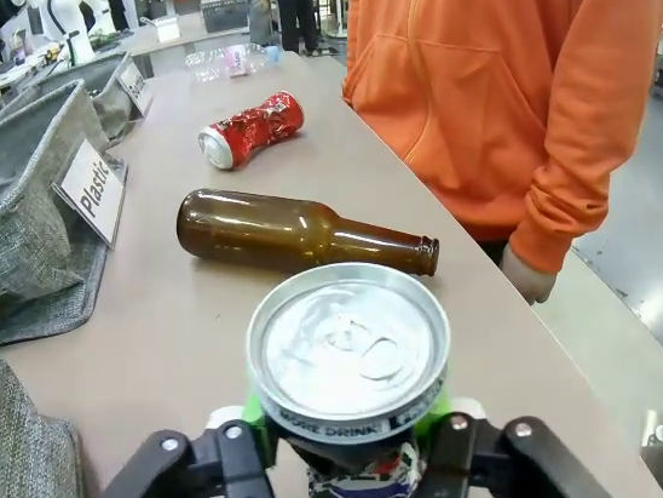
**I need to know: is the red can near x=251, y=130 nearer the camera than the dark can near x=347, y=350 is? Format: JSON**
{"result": false}

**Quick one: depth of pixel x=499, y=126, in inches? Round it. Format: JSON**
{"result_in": 18}

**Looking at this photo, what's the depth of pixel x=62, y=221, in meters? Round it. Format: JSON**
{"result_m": 0.31}

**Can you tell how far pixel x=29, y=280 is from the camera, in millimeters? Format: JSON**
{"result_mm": 260}

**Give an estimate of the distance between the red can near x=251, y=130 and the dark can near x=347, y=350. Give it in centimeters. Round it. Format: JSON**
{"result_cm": 40}

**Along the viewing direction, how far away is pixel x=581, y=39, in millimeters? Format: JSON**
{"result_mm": 355}

